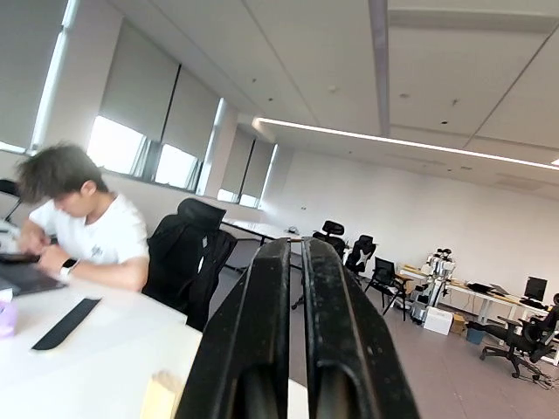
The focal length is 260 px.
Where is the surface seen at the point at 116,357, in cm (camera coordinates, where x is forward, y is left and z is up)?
(58.0, 37.7, -28.5)

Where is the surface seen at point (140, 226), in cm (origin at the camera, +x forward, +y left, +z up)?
(101.9, 57.2, 0.2)

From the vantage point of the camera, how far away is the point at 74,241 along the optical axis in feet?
3.308

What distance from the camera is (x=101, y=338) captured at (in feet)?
2.049

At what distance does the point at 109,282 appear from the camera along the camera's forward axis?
0.876m

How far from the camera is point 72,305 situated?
28.38 inches

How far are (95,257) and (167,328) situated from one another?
49.2 cm

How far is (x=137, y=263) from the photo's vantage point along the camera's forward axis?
3.006 ft

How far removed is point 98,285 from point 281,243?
3.345ft

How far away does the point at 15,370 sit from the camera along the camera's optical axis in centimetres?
46.6

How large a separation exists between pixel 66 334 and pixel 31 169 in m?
0.582

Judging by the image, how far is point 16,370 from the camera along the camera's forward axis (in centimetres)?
46.6

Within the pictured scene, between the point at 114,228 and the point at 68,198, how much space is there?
16.6cm

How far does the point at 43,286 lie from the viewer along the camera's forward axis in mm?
752

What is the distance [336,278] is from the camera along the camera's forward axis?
6.7 cm

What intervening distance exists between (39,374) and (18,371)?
3.6 centimetres

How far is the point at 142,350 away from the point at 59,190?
0.620 m

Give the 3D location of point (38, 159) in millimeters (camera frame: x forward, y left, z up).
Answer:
(850, 805, 218)
